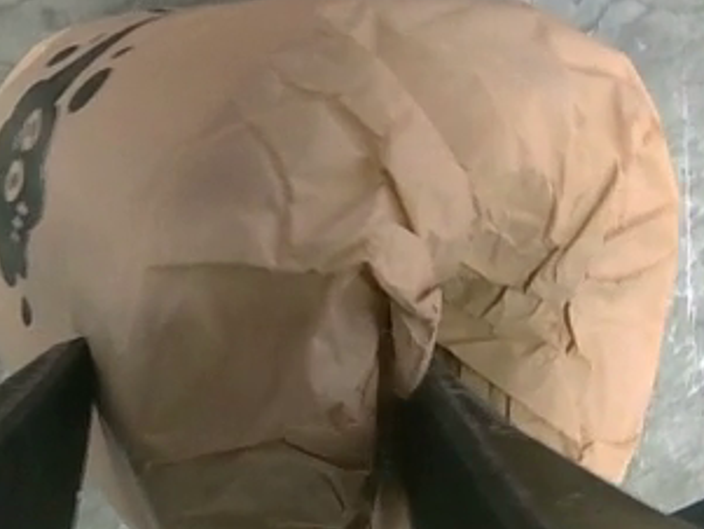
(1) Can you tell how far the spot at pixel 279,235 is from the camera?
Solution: 11.3 cm
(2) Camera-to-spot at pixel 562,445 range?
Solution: 15.3 cm
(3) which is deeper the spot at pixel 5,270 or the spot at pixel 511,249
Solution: The spot at pixel 5,270
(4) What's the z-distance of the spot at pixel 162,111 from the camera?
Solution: 12.8 cm
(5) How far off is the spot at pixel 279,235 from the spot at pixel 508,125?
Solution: 3.7 cm
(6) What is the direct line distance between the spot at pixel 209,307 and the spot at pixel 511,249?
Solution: 4.7 cm
